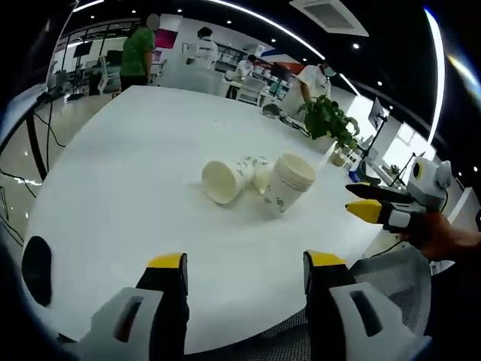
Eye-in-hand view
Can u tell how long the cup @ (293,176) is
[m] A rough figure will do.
0.11 m.
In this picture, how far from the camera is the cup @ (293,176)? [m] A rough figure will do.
0.24 m.
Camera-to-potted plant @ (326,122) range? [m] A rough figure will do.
0.70 m.
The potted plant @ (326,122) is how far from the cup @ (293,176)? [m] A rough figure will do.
0.64 m.
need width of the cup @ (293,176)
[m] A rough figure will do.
0.07 m.
